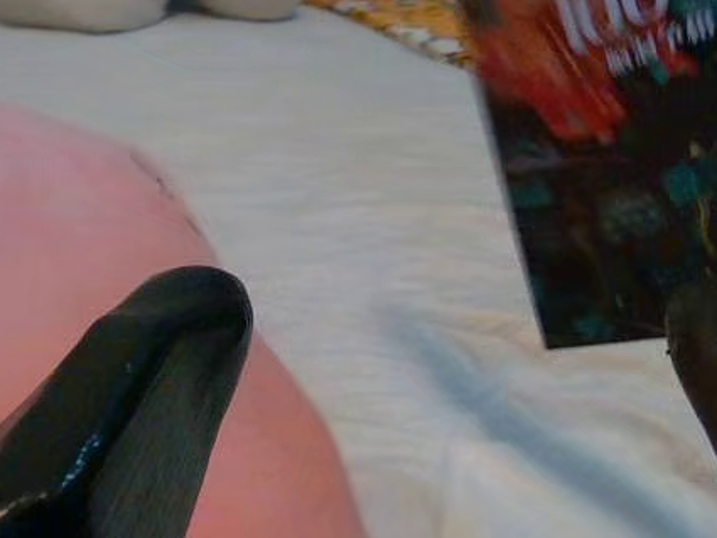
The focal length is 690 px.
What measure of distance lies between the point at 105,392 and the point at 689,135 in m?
0.23

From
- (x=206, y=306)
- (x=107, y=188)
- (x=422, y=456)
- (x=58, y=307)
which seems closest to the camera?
(x=206, y=306)

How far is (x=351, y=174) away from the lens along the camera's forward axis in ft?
2.09

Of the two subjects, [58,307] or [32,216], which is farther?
[32,216]

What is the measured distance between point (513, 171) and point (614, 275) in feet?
0.20

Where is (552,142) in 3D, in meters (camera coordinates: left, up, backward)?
(-0.078, 0.051, -0.269)

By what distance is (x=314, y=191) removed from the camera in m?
0.60

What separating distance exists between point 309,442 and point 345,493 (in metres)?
0.02

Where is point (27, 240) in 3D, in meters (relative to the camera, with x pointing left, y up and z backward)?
(0.115, 0.010, -0.247)

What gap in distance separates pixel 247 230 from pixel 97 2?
60.3 centimetres

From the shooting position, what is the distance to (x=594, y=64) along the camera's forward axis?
9.71 inches

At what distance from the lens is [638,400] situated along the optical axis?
0.39m

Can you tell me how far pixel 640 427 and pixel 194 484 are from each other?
34.1 cm

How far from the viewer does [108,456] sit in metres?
0.06

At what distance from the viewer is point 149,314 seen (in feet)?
0.27

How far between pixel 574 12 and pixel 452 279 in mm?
267

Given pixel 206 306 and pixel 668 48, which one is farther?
pixel 668 48

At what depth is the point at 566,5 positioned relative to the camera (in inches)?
9.67

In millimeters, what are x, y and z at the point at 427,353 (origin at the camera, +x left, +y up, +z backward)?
(-42, -51, -412)

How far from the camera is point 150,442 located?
7.2 cm

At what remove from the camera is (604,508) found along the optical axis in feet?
1.08

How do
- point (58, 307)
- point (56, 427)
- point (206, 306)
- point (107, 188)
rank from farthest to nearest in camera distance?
point (107, 188) > point (58, 307) > point (206, 306) > point (56, 427)
